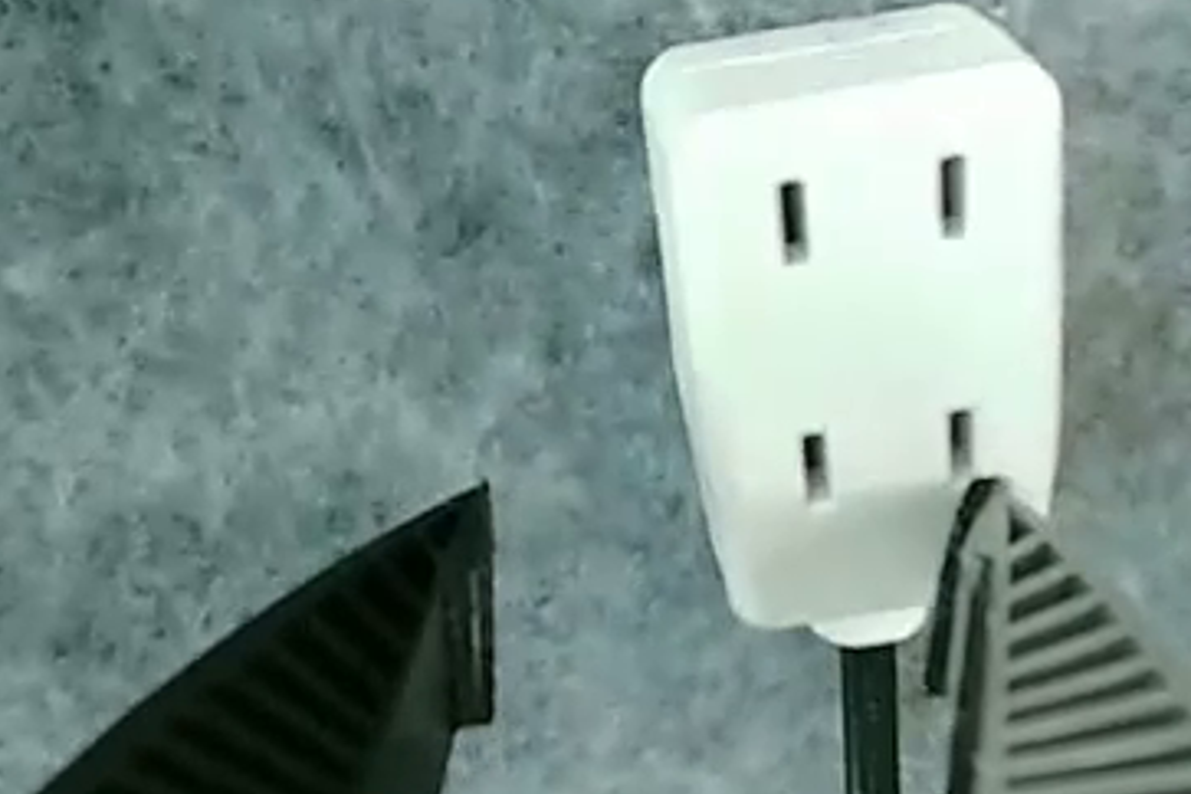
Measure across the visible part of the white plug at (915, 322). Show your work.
Physical span ~ 3.0 cm
Edges: (673, 353), (1060, 305)
Span in pixels = sqrt((1060 - 673)**2 + (353 - 305)**2) = 390 px
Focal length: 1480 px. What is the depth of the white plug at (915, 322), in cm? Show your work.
Distance = focal length * physical span / span in pixels = 1480 * 3.0 / 390 = 11.4 cm
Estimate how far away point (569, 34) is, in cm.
12.1
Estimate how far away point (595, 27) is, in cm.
12.0
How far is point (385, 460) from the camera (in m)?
0.140
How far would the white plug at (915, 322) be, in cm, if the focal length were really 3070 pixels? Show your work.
Distance = focal length * physical span / span in pixels = 3070 * 3.0 / 390 = 23.6 cm
